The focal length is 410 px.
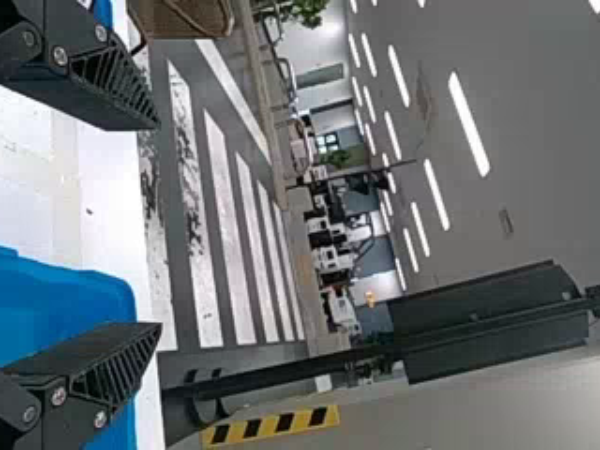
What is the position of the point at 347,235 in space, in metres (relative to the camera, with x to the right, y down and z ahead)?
(0.911, 0.198, 7.782)

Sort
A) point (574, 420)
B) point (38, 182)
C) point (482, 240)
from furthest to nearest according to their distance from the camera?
point (482, 240) > point (574, 420) > point (38, 182)

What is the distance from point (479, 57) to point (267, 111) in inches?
155.21

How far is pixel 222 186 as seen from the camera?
394.0 centimetres

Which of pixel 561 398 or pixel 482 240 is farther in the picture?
pixel 482 240

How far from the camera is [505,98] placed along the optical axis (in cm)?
358.1

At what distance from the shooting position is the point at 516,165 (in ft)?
12.073

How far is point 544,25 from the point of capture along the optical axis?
2.748 meters

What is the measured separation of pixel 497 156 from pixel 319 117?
3747mm

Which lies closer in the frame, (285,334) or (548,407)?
(548,407)

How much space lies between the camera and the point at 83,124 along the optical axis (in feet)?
1.911

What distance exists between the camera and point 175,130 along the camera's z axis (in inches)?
120.10

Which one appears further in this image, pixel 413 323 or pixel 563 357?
pixel 563 357

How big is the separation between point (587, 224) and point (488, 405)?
1.570 metres

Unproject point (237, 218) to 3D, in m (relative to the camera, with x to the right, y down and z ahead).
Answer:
(-0.644, -0.067, 4.192)

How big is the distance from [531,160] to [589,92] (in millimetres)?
971

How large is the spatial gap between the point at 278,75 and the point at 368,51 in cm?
156.3

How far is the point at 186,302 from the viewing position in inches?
100.60

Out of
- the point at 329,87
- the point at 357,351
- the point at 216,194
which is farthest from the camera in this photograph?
the point at 329,87

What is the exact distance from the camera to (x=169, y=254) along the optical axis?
2.495 meters

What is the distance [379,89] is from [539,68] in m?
4.092

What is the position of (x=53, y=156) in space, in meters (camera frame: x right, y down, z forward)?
(-0.307, -0.085, 0.505)

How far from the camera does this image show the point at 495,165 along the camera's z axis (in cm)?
411.5
